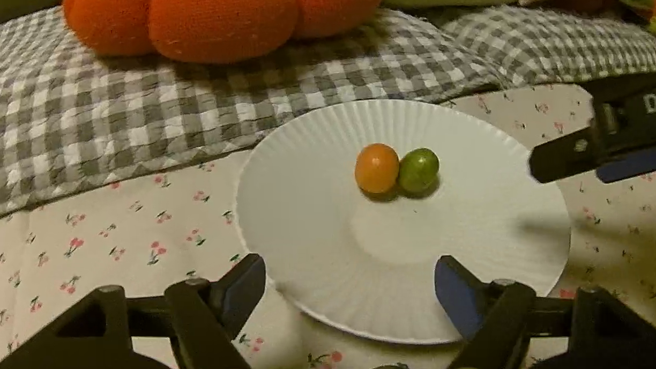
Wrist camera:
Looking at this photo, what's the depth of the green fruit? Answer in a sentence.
The camera is 10.9 inches from the green fruit.

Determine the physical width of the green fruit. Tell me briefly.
Approximately 1.1 inches.

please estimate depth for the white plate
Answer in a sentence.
The camera is 9.6 inches from the white plate.

